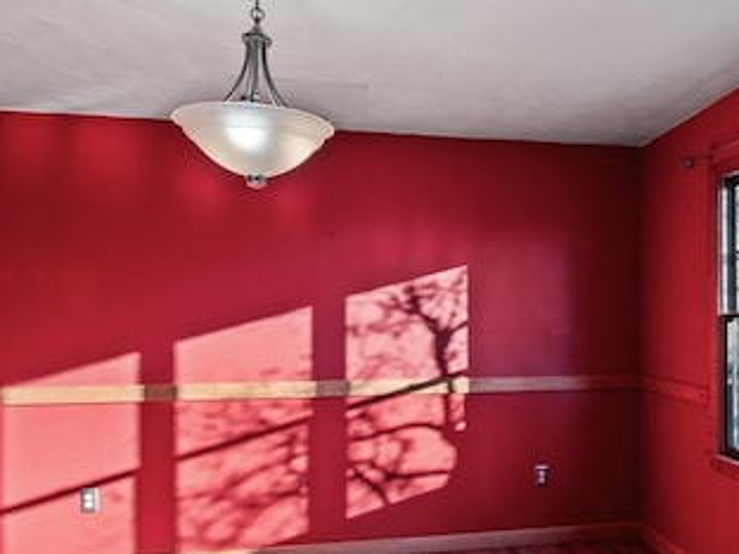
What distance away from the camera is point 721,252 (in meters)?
3.43

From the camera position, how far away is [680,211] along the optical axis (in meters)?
3.88

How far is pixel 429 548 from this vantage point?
13.8 ft

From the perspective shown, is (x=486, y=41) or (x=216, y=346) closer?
(x=486, y=41)

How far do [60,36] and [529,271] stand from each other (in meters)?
2.67

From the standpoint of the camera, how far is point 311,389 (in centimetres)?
427

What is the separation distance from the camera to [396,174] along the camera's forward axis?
173 inches

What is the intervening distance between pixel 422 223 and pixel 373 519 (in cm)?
180

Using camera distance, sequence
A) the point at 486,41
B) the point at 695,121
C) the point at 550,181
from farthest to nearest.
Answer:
1. the point at 550,181
2. the point at 695,121
3. the point at 486,41

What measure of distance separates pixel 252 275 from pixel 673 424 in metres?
2.59

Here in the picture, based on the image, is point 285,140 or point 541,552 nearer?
point 285,140

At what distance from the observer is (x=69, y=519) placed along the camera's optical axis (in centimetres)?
417

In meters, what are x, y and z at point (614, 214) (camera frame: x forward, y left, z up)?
(4.45, -1.59, 0.41)

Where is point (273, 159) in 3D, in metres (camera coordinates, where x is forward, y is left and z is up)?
(2.34, 0.28, 0.36)

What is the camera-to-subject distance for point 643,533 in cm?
418

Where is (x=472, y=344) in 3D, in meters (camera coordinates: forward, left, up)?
(4.35, -0.65, -0.42)

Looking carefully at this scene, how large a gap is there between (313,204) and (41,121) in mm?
1472

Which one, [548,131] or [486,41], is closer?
[486,41]

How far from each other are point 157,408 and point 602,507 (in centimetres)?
272

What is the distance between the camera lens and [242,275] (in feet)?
14.2

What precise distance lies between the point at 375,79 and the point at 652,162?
1.90 metres

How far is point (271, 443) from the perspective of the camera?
4239mm

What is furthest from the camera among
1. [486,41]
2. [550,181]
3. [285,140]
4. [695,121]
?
[550,181]
